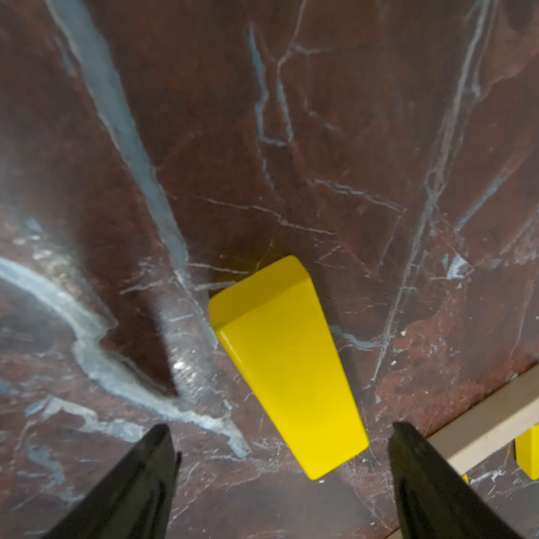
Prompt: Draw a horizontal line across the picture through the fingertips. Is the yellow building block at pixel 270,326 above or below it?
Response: above

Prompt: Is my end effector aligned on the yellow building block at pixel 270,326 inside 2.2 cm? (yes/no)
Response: no

